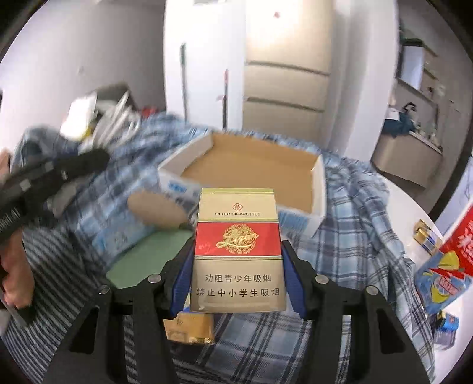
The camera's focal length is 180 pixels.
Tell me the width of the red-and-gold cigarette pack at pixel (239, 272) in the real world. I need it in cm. around 5.1cm
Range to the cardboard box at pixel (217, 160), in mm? around 358mm
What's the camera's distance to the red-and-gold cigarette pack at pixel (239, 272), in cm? around 9.7cm
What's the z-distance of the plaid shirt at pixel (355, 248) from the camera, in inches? around 7.9in
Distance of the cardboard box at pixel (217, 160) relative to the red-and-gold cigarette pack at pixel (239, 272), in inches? around 11.3in
